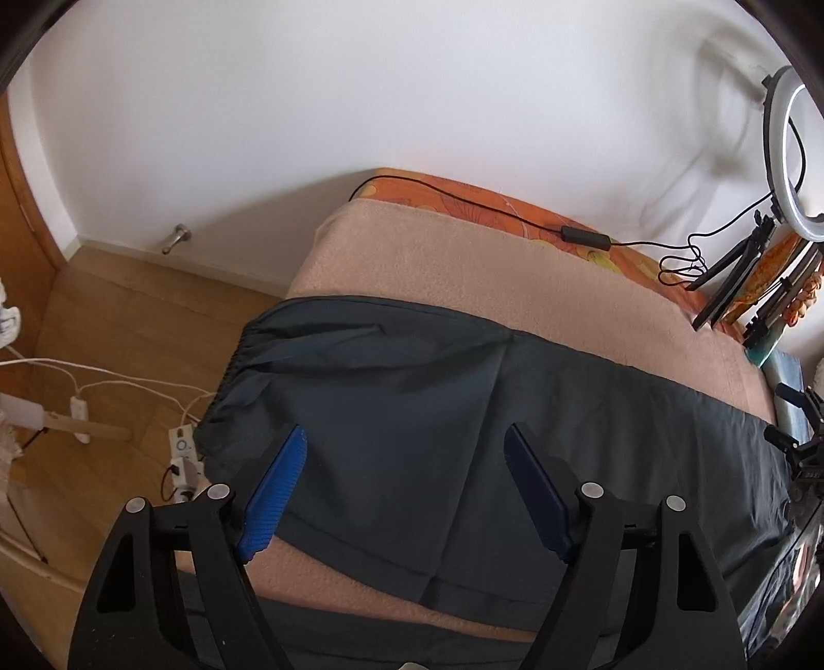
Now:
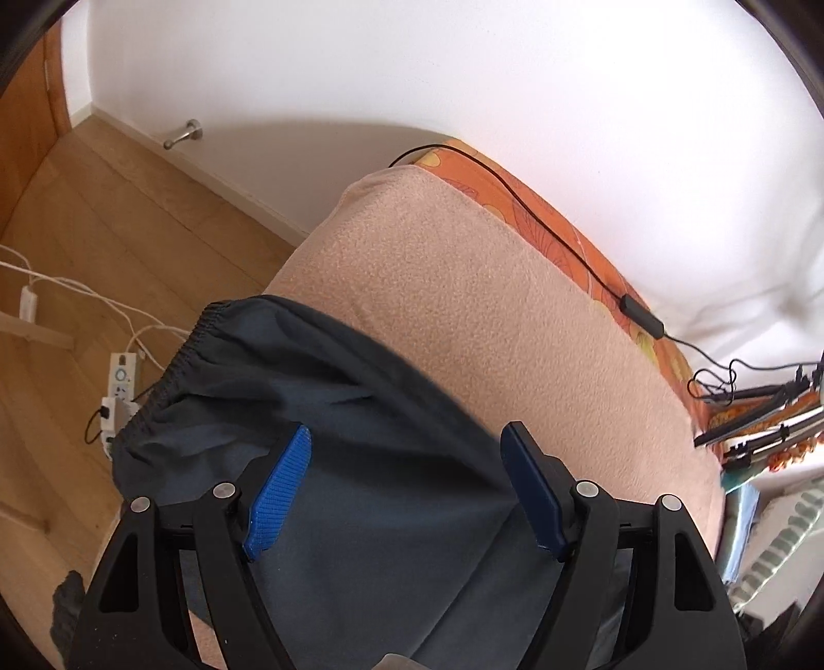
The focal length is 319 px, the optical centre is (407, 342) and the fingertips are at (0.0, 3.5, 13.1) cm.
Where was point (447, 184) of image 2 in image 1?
[384, 202]
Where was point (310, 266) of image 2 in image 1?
[304, 280]
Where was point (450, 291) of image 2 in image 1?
[402, 267]
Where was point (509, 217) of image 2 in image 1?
[439, 207]
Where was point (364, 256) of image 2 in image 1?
[338, 264]
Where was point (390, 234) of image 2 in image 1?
[351, 246]
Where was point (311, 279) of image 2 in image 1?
[307, 287]
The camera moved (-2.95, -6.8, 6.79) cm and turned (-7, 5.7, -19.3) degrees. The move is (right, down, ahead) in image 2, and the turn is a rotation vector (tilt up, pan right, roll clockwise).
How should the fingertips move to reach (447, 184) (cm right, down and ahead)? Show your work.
Match in image 1: (384, 202)
Lens distortion: small
Without the rotation = (384, 202) rotated by (7, -5.7, 19.3) degrees = (408, 147)
Parallax in x = 408 - 447 = -39 px
Pixels from centre = 408 - 407 = 1 px
Depth = (focal length · move right - pixels from centre · move ahead) / parallax = (319 · (-2.95) - 1 · 6.79) / (-39) = (-941.05 - 6.79) / (-39) = -947.84 / (-39) = 24.3 cm
Right of the camera ≈ 3.4 cm
Down from the camera ≈ -13.3 cm
From the fingertips = (right, down, depth) - fingertips = (3.4, -13.3, 24.3) - (0.0, 3.5, 13.1) = (3.4, -16.8, 11.2) cm
Between the fingers? no
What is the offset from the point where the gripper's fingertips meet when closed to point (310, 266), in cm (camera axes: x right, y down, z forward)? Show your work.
Match in image 1: (304, 280)
Lens distortion: small
Without the rotation = (304, 280) rotated by (7, -5.7, 19.3) degrees = (299, 197)
Parallax in y = 197 - 266 = -69 px
Pixels from centre = 197 - 342 = -145 px
Depth = (focal length · move down - pixels from centre · move ahead) / parallax = (319 · (-6.8) - (-145) · 6.79) / (-69) = (-2169.2 - (-984.55)) / (-69) = -1184.65 / (-69) = 17.2 cm
Right of the camera ≈ -5.5 cm
Down from the camera ≈ -4.3 cm
From the fingertips = (right, down, depth) - fingertips = (-5.5, -4.3, 17.2) - (0.0, 3.5, 13.1) = (-5.5, -7.8, 4.1) cm
Between the fingers? no
